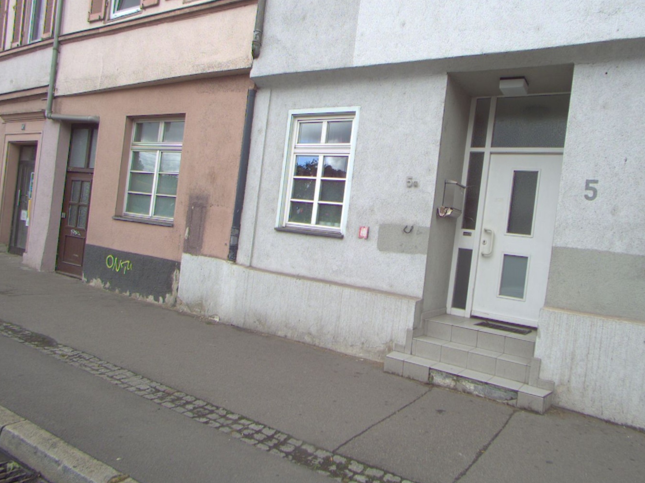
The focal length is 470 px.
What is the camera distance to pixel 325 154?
6.63 meters

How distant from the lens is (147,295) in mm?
8260

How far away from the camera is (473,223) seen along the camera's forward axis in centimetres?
732

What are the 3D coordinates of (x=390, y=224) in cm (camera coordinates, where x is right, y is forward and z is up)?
(85, 590, 21)

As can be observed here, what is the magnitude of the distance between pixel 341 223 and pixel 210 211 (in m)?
2.35

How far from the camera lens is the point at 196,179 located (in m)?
7.82

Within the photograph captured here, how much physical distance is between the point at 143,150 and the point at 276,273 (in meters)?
3.88

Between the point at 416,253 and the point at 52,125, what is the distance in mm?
8488

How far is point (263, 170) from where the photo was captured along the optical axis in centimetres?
714

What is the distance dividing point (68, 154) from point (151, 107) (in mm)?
2924

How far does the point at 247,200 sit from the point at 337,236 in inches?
68.5

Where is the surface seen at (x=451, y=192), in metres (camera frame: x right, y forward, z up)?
(1.59, 5.76, 0.57)

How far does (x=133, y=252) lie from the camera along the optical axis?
8553mm

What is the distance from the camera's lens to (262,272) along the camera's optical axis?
22.8ft

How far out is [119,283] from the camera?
8725mm

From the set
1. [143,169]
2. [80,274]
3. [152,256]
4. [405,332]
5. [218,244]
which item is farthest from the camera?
[80,274]

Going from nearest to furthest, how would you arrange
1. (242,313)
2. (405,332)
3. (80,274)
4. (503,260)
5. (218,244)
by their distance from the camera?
(405,332) < (503,260) < (242,313) < (218,244) < (80,274)

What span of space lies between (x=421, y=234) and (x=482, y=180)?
2377 millimetres

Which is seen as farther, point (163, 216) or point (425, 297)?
point (163, 216)

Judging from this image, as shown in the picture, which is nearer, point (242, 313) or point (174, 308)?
point (242, 313)

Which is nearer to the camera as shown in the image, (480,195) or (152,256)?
(480,195)

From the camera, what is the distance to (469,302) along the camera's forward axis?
6.13 meters

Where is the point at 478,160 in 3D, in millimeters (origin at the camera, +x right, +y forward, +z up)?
(2384, 7169, 1186)
